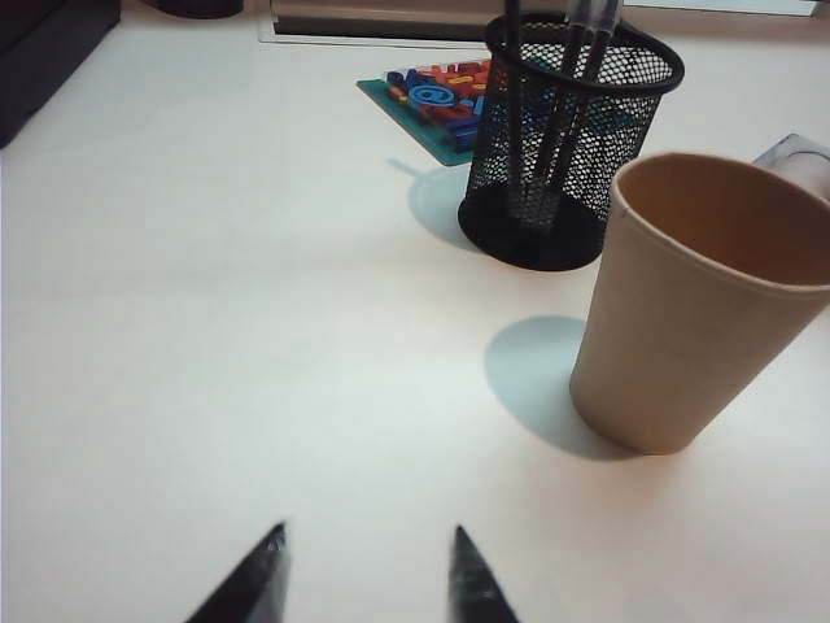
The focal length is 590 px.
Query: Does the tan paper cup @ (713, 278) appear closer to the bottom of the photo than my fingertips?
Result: No.
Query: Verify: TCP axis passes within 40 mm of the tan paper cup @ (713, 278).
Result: No.
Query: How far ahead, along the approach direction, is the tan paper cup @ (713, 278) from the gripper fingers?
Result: Approximately 8.1 cm.
